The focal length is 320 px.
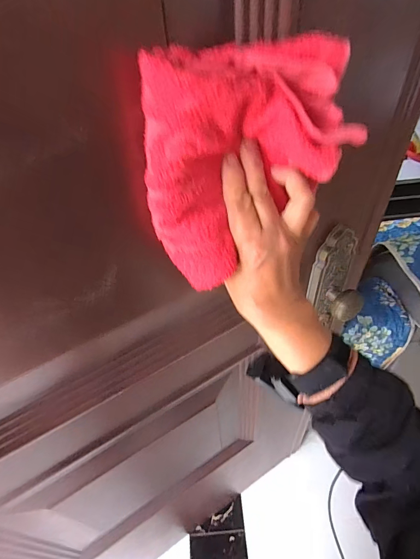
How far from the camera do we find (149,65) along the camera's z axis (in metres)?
0.177

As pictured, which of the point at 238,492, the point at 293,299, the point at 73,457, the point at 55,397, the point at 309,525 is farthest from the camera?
the point at 238,492

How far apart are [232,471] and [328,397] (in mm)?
1133

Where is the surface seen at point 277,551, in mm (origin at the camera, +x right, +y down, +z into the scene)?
(230, 928, 1087)

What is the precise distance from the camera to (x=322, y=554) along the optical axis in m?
1.020

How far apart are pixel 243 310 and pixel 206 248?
8.0cm

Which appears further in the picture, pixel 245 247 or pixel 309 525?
pixel 309 525

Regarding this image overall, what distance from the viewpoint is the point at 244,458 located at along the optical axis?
123.5 centimetres

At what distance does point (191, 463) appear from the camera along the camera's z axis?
0.773 m

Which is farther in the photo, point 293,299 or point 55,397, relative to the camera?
point 55,397

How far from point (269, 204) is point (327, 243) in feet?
0.681

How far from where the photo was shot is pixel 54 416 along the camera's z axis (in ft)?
1.181

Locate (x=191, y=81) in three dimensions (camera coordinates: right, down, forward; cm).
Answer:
(-1.0, -10.9, 17.5)

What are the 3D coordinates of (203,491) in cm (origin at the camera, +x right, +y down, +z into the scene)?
(-2.6, 79.6, 119.7)

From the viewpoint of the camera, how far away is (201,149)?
0.698ft

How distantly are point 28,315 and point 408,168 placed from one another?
254.1cm

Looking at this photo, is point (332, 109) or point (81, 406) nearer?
point (332, 109)

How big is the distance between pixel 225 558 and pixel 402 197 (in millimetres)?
2353

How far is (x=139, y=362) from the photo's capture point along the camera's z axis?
0.396 meters

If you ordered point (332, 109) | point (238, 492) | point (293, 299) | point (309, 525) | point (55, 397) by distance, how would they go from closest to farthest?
point (332, 109)
point (293, 299)
point (55, 397)
point (309, 525)
point (238, 492)

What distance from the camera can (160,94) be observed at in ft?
0.600

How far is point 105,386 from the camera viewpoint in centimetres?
38.0

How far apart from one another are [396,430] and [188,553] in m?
1.176
